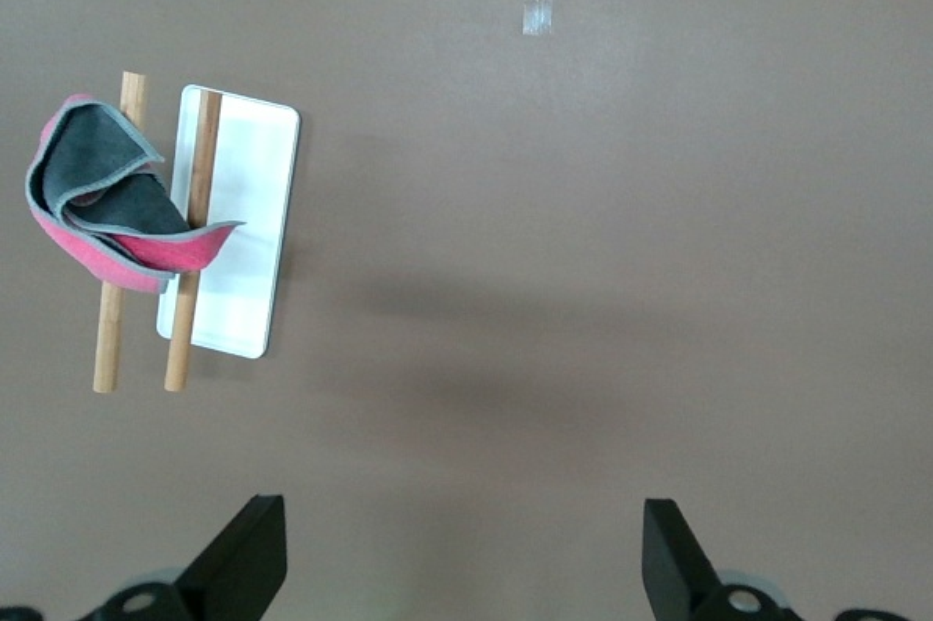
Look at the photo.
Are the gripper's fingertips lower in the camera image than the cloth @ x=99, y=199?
Yes
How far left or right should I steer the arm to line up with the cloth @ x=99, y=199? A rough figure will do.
Left: 26 centimeters
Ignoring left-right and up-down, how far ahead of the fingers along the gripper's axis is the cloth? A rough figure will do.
25 centimeters
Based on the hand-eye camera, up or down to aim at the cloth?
Up
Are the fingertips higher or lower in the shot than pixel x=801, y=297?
Lower
